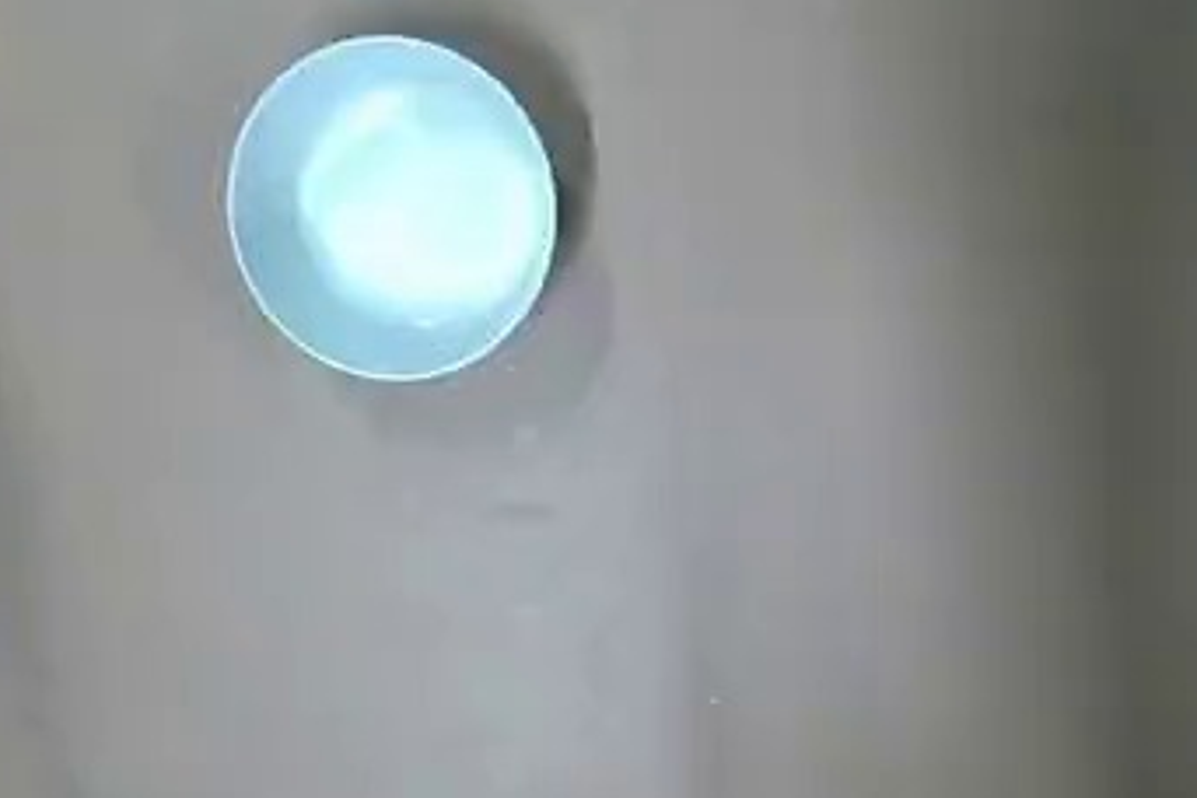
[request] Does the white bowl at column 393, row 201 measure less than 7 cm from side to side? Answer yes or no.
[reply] no
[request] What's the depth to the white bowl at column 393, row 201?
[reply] The depth is 51.9 cm.
